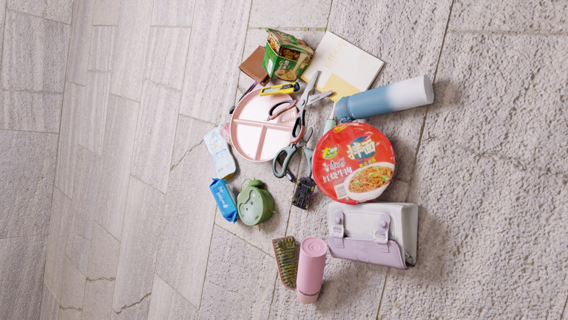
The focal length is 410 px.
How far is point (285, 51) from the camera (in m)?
1.065
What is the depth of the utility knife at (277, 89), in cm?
114.7
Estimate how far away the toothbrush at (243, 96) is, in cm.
131.3
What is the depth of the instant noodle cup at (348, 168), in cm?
95.8
